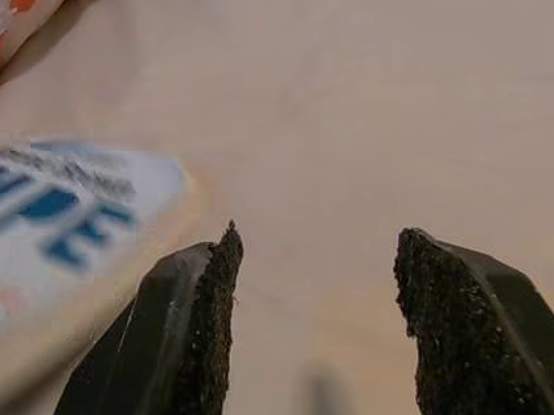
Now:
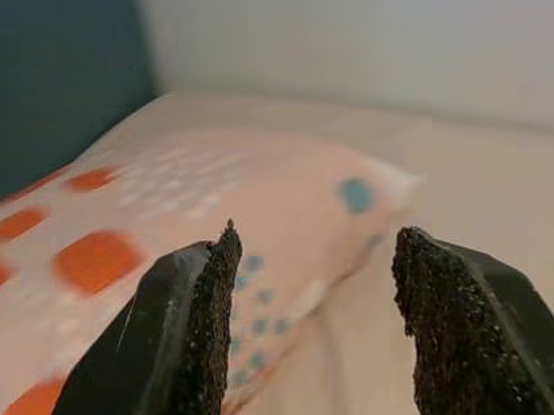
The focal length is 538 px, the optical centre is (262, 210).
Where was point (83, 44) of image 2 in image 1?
out of view
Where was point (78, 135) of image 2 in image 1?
out of view
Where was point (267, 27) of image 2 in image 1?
out of view
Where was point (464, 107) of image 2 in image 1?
out of view
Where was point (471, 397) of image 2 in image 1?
on the gripper
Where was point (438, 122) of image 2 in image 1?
out of view
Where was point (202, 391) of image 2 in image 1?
on the gripper
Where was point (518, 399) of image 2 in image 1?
on the gripper
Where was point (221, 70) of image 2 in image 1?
out of view
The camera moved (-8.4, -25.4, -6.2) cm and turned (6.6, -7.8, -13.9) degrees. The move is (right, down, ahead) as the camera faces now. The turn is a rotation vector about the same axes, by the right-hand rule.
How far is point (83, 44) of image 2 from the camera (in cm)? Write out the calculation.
In image 1: out of view, so can't triangulate
Depth ≈ 82.4 cm
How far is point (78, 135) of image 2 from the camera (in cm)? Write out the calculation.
In image 1: out of view, so can't triangulate
Depth ≈ 84.3 cm
